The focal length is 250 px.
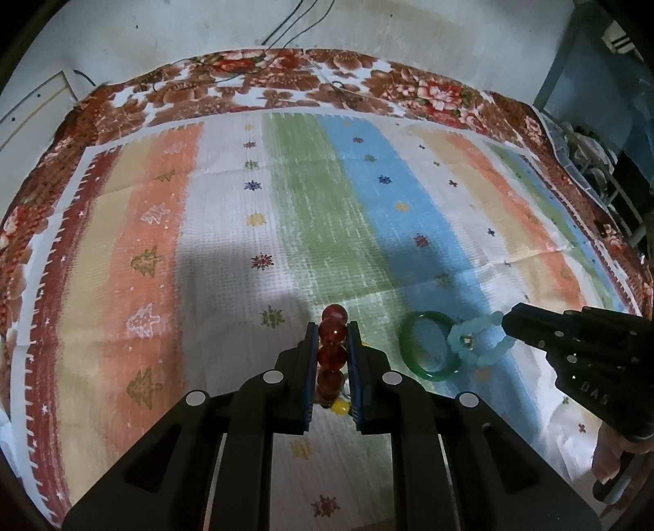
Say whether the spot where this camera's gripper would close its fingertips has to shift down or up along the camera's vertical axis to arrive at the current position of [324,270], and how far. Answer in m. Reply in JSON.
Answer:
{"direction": "up", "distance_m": 0.034}

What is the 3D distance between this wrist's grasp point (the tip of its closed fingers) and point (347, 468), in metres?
0.125

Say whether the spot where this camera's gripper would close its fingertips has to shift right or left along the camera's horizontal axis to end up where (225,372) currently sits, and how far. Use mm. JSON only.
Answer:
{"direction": "left", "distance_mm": 88}

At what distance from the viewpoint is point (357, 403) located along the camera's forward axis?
0.073 metres

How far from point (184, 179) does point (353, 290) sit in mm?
275

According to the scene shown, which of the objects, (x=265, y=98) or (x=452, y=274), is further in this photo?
(x=265, y=98)

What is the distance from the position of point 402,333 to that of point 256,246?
0.171 m

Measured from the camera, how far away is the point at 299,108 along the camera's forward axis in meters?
0.454

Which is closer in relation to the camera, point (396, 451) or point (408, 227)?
point (396, 451)

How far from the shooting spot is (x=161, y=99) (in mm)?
417

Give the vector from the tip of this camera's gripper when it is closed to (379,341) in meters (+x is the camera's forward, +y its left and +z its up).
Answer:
(0.090, -0.044, -0.031)

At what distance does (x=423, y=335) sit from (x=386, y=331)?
41mm

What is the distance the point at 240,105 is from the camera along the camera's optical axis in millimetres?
436

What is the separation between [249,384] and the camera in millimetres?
74

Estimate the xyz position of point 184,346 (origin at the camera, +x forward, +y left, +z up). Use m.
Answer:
(0.186, 0.129, -0.067)

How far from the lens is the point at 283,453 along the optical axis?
153 millimetres

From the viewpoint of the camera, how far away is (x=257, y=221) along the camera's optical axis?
10.76 inches

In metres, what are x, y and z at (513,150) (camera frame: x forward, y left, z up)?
(0.641, -0.640, 0.419)

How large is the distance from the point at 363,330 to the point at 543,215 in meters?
0.550

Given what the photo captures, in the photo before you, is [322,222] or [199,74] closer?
[322,222]

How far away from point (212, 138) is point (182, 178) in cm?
11.4

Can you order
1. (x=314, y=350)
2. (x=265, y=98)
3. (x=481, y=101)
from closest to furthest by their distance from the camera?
(x=314, y=350) < (x=265, y=98) < (x=481, y=101)

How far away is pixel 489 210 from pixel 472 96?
2.129 feet

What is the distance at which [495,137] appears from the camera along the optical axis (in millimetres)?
656

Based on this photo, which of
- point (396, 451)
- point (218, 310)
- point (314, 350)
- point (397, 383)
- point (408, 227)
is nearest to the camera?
point (396, 451)

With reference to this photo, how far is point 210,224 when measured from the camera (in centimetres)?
26.0

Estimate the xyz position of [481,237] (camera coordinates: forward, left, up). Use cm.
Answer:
(32.5, -22.2, 4.7)
